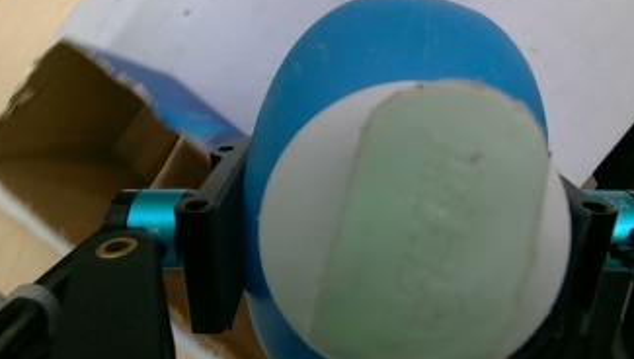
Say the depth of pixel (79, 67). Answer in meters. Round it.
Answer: It's 0.29 m away.
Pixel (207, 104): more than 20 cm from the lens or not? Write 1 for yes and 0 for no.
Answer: 1
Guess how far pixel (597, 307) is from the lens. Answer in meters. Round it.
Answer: Pixel (597, 307) sits about 0.08 m away.
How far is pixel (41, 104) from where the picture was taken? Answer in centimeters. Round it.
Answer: That's 29 cm.
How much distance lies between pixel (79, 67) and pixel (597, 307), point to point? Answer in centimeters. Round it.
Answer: Around 32 cm, point to point.
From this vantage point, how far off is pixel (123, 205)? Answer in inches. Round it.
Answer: I'd say 3 in.
